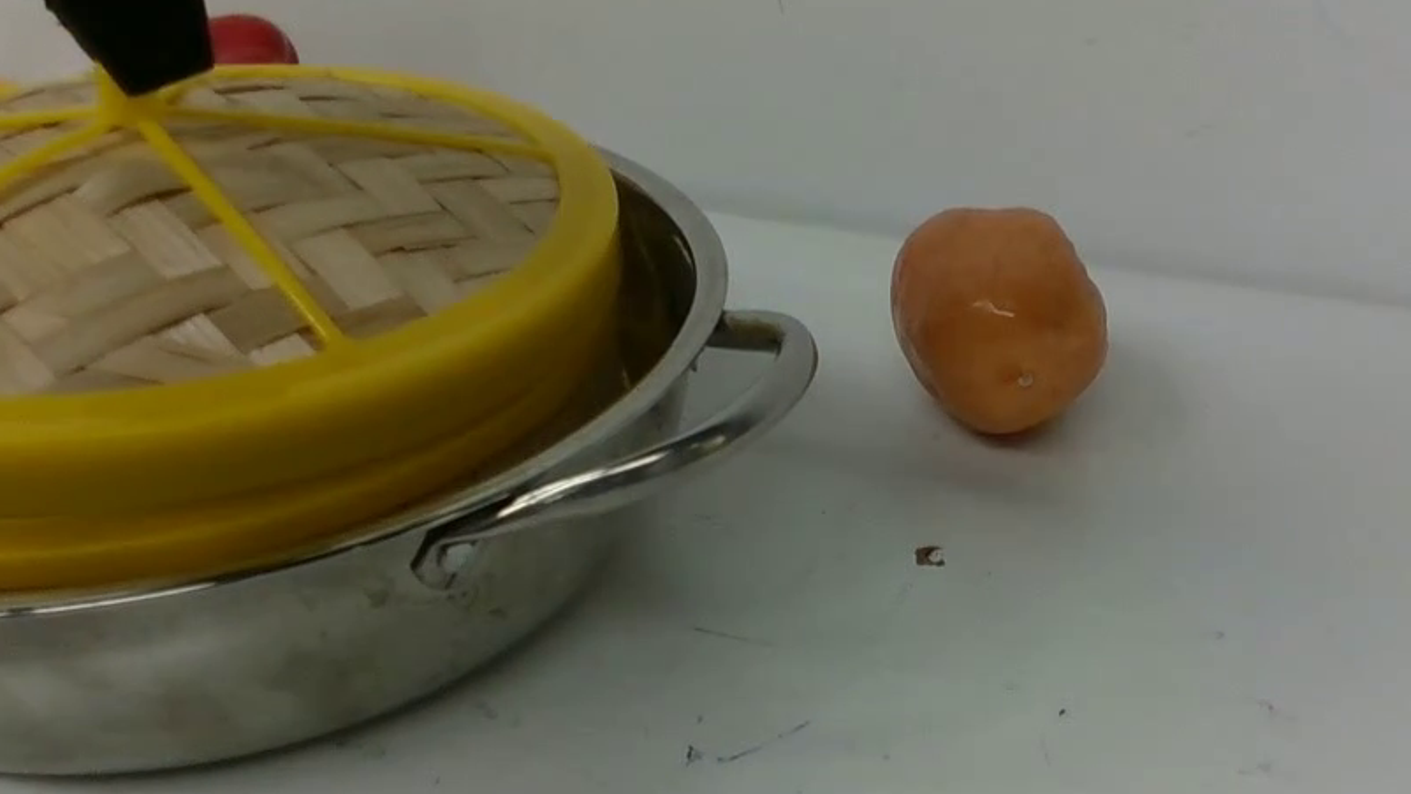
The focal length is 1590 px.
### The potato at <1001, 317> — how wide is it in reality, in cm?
5.3 cm.

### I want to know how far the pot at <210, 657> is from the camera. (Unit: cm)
30.1 cm.

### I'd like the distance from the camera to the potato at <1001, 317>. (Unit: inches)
16.2 in.

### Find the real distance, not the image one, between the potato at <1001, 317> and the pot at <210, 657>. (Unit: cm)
21.3 cm.

